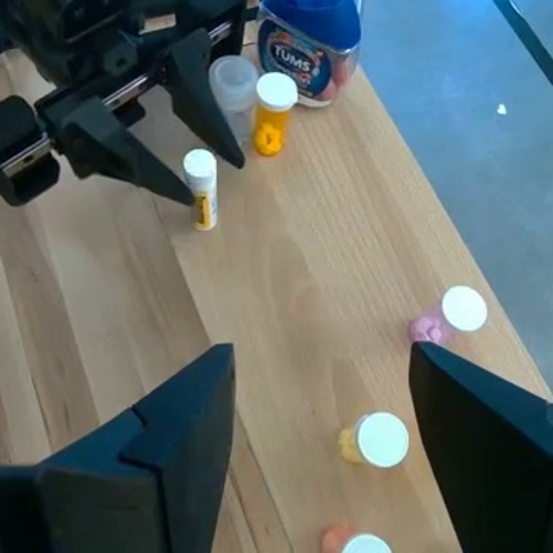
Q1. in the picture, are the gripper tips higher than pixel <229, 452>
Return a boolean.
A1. True

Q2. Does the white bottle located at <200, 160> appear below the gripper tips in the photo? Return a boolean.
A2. False

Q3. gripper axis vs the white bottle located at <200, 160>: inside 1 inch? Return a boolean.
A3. False

